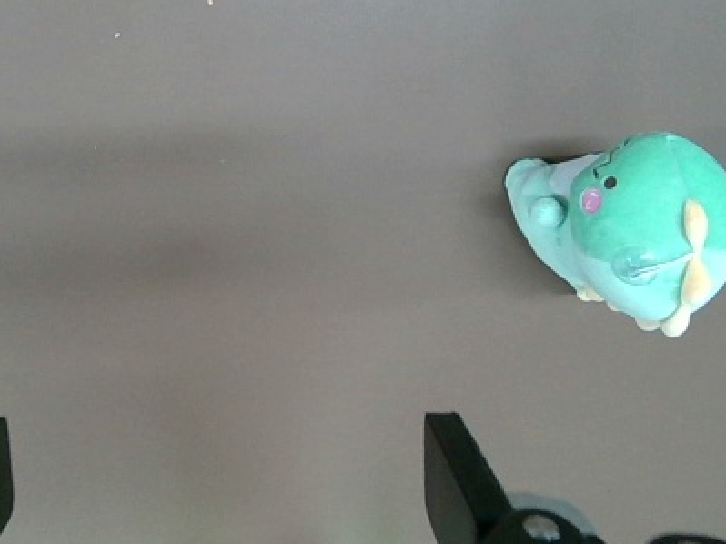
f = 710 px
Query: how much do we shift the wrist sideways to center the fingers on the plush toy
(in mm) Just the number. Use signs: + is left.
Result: -246
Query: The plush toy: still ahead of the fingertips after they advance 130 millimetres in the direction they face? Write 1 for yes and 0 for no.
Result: 1
